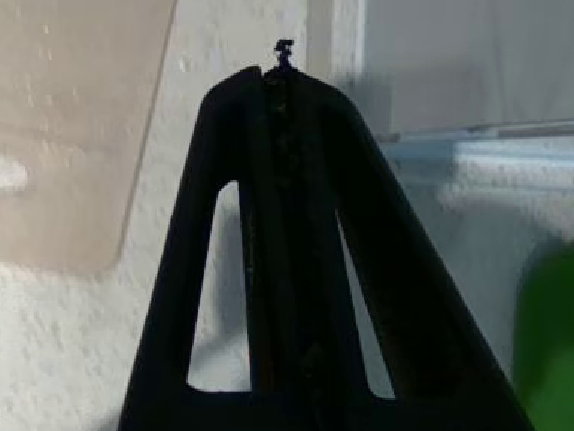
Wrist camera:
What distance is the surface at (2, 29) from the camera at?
43.4 centimetres
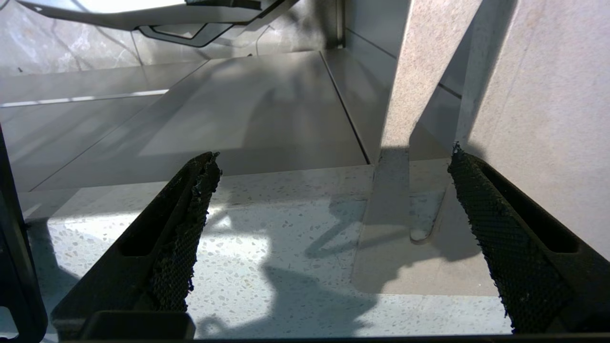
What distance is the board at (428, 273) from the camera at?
22.2 centimetres
